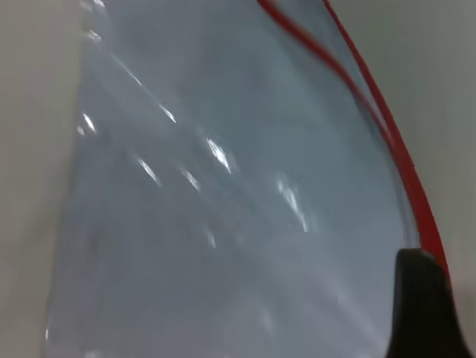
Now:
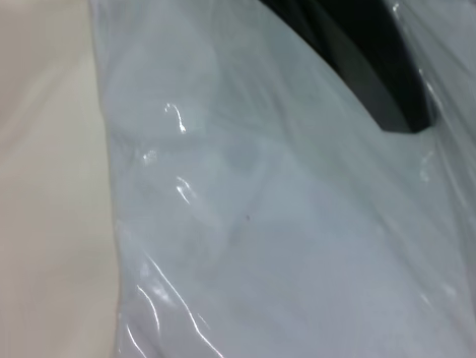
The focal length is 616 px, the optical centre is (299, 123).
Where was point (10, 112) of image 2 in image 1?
[0, 70]
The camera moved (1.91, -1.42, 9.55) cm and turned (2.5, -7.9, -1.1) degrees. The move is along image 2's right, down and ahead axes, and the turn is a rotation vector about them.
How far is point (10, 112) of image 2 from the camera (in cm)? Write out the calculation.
Match in image 1: (0, 70)
Lens distortion: small
Corrected for the turn = (0, 70) rotated by (-2.5, 7.9, 1.1) degrees = (100, 95)
Shift in x = 100 - 10 = 90 px
Pixels from centre = 100 - 299 = -199 px
Depth = (focal length × move right - pixels from centre × move ahead) / shift = (616 × 1.91 - (-199) × 9.55) / 90 = (1176.56 - (-1900.45)) / 90 = 3077.01 / 90 = 34.2 cm
